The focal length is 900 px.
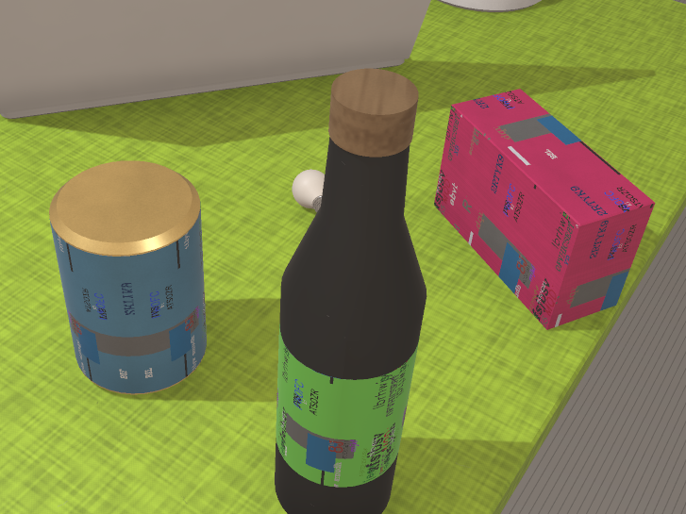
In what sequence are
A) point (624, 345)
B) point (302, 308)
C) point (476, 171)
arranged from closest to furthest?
point (302, 308), point (476, 171), point (624, 345)

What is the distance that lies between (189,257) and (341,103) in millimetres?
175

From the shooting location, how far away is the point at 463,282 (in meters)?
0.58

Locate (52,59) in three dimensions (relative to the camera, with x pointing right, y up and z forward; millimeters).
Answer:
(-208, 141, 642)

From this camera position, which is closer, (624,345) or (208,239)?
(208,239)

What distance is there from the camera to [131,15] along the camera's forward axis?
629 mm

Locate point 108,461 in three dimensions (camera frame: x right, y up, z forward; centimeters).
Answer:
(-12.0, -10.5, 46.2)

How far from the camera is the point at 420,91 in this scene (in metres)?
0.76

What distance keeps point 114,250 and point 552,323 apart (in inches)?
10.68

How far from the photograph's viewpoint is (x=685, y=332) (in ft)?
5.11

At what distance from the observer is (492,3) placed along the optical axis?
2.828ft

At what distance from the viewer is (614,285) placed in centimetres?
55.8

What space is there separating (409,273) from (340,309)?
0.100ft

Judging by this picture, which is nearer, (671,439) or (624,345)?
(671,439)

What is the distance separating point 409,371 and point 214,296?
205 millimetres

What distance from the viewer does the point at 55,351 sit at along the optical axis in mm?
514

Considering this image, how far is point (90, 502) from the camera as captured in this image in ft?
1.45
